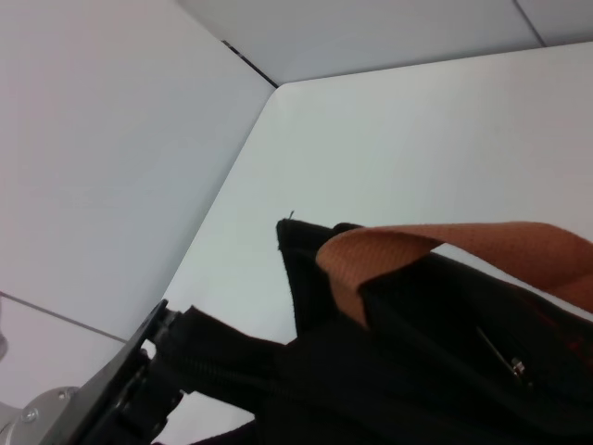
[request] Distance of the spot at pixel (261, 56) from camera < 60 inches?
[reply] Yes.
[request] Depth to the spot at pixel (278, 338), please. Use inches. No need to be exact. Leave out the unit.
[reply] 21
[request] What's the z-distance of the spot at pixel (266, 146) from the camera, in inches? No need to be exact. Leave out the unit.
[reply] 29
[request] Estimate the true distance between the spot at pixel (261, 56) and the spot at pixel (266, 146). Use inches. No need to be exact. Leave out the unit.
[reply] 5
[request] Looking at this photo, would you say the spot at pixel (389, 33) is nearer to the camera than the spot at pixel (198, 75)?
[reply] Yes.
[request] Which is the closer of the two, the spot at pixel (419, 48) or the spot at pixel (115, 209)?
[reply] spot at pixel (419, 48)
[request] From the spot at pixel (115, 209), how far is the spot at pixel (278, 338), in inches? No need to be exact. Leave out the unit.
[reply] 12
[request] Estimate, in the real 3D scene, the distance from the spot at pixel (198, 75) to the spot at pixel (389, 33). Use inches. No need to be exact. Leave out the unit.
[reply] 11
